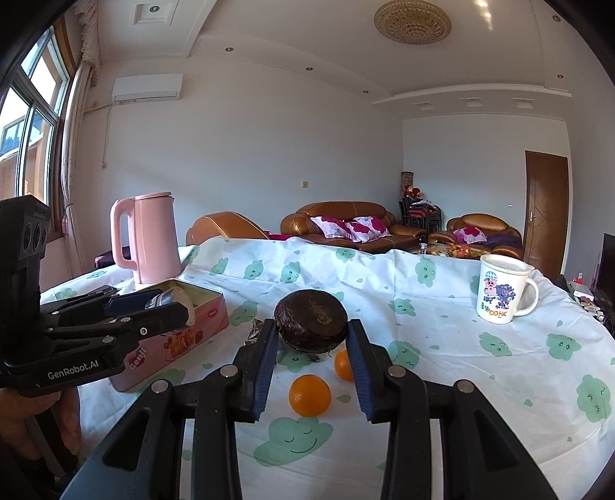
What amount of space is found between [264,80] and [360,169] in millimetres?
2123

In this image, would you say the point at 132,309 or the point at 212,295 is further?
the point at 212,295

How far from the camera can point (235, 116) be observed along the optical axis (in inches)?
89.95

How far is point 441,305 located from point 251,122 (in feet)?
9.511

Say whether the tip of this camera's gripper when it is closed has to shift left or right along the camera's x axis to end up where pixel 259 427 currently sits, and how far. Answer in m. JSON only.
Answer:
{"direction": "left", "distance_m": 0.043}

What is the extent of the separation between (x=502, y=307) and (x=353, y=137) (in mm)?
3867

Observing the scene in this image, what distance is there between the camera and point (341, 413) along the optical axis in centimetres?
17.7

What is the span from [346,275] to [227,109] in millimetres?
2735

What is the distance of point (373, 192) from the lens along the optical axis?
154.65 inches

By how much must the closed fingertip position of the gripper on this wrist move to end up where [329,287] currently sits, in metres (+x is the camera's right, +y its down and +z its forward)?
(0.038, 0.007, 0.339)

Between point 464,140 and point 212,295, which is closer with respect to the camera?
point 212,295

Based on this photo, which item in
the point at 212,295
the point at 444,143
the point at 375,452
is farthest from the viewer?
the point at 444,143

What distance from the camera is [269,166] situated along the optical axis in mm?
2719

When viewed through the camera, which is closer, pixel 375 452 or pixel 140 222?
pixel 375 452

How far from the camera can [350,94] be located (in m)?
3.209

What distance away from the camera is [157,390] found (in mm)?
61

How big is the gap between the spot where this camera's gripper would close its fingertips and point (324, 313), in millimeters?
18

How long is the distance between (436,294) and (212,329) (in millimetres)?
394

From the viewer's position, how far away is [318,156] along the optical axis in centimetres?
312.9

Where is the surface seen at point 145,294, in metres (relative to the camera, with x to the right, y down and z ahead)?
(-0.141, 0.025, 0.165)

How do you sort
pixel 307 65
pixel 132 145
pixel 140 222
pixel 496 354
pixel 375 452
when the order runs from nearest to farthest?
pixel 375 452
pixel 496 354
pixel 140 222
pixel 132 145
pixel 307 65

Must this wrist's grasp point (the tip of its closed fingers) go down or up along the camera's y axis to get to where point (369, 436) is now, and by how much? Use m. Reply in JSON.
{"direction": "down", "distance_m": 0.101}

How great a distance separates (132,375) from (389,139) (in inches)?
194.91

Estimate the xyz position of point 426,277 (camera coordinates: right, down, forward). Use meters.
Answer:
(0.230, 0.024, 0.428)

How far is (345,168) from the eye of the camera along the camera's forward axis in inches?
136.85

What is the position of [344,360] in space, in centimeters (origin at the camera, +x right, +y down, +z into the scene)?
(3.3, 9.3, 21.7)

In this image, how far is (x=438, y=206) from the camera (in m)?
3.965
